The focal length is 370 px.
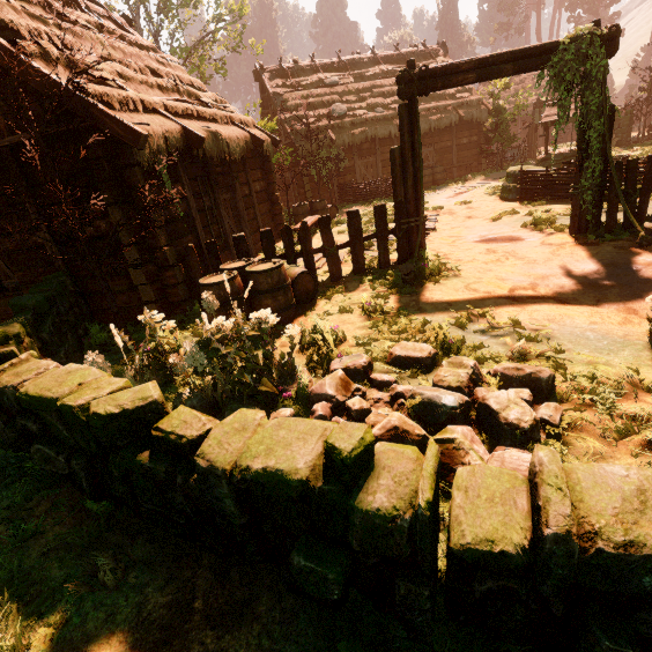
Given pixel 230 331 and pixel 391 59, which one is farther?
pixel 391 59

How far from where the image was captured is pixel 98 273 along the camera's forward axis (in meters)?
5.70

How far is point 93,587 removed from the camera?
252 centimetres

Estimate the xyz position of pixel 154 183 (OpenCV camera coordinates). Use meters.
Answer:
(-3.43, -2.84, 7.31)

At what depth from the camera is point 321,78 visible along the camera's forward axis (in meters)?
21.6

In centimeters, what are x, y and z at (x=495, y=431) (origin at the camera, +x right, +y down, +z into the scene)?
(141, 89, 312)

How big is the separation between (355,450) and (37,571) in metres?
2.75

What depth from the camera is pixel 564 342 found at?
452 centimetres

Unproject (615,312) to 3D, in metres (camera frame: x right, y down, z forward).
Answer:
(4.02, -0.18, 5.24)

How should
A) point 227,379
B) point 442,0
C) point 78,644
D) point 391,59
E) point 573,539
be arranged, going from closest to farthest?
1. point 573,539
2. point 78,644
3. point 227,379
4. point 391,59
5. point 442,0

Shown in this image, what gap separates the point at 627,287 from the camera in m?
5.82

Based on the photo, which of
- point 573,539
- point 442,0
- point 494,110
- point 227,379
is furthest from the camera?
point 442,0

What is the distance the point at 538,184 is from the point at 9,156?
1380 cm

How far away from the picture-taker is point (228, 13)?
22431 mm

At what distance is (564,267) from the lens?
6.96m

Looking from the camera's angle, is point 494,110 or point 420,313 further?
point 494,110

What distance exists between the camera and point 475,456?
271cm

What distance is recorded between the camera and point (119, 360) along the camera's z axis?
611 centimetres

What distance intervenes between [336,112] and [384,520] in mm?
22533

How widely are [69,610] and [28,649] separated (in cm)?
25

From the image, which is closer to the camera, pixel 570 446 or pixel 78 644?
pixel 78 644

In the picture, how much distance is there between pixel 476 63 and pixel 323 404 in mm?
7008

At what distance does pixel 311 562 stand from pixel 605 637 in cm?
125
